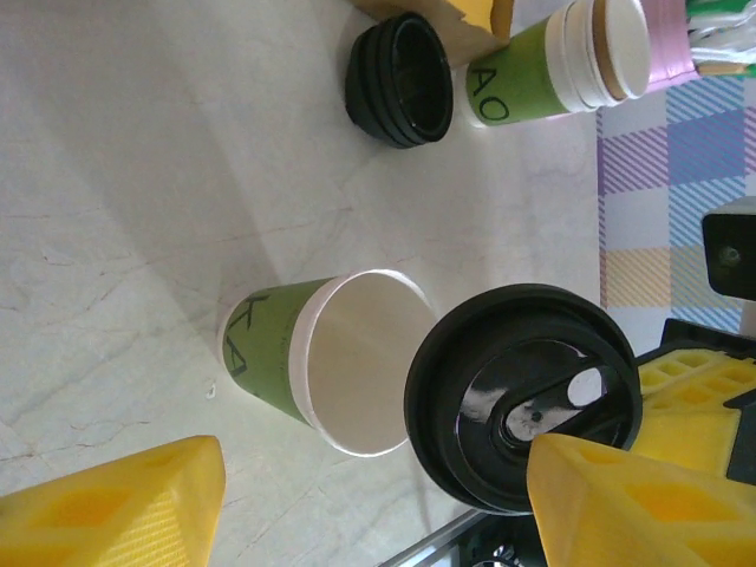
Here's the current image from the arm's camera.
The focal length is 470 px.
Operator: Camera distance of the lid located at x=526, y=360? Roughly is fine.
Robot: That's 16 cm.
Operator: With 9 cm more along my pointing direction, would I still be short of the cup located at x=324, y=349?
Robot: Yes.
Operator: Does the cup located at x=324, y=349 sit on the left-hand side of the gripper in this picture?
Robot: Yes.
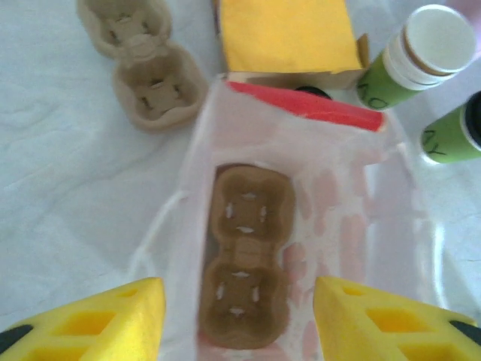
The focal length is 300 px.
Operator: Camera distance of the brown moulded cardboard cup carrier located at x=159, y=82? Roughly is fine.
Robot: That's 41 cm.
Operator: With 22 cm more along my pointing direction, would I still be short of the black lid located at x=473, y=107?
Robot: Yes.
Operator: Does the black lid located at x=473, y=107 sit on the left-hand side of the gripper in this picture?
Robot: No.
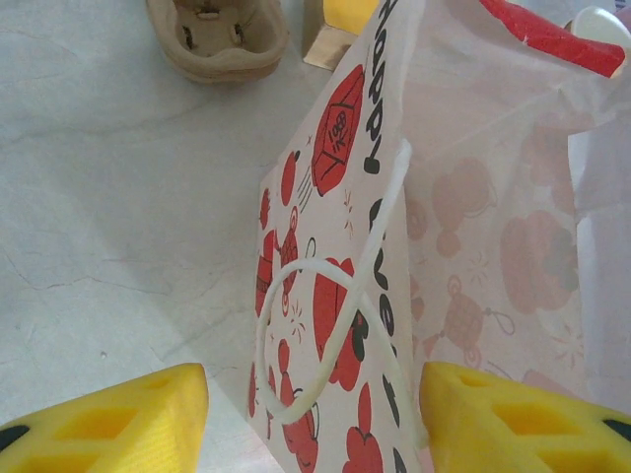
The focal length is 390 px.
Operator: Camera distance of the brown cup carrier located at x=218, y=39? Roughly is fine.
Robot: That's 34 cm.
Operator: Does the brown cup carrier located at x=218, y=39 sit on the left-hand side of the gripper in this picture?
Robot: Yes.
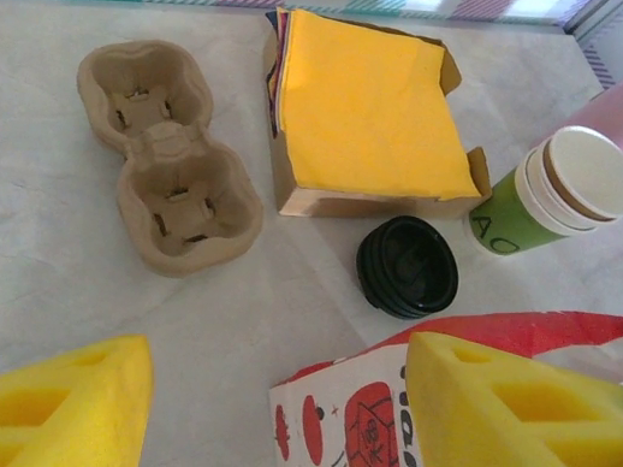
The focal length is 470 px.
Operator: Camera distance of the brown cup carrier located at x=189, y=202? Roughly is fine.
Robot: That's 41 cm.
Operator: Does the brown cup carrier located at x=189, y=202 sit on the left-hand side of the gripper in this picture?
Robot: Yes.
